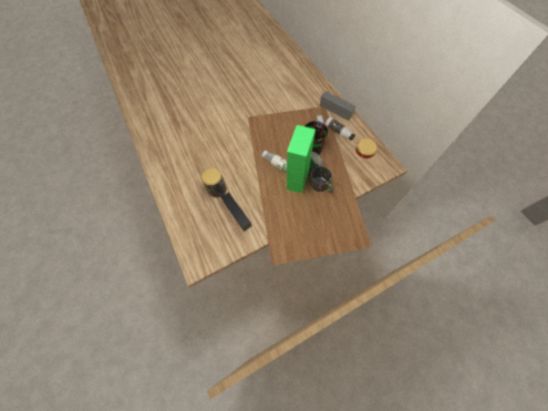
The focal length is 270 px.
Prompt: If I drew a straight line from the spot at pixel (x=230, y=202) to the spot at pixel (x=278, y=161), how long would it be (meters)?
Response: 0.254

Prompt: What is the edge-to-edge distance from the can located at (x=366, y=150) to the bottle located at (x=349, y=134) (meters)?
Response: 0.031

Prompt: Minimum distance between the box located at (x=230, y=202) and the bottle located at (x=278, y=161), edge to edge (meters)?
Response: 0.209

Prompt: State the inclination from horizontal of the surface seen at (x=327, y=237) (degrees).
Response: 0

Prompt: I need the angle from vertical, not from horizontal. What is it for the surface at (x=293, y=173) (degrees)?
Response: 0

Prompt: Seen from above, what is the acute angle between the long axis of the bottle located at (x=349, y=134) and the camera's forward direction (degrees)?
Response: 43

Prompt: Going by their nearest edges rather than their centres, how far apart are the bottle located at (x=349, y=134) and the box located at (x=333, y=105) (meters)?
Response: 0.053

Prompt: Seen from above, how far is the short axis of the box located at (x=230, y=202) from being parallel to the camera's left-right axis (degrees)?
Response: 32

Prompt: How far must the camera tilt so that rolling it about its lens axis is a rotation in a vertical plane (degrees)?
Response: 65

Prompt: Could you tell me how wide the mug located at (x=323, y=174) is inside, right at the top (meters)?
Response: 0.074

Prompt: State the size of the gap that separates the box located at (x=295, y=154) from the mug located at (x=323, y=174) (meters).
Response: 0.017

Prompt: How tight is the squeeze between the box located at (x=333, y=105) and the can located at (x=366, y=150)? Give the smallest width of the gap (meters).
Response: 0.133

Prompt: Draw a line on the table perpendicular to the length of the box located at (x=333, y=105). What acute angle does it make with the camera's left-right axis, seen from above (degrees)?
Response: 49

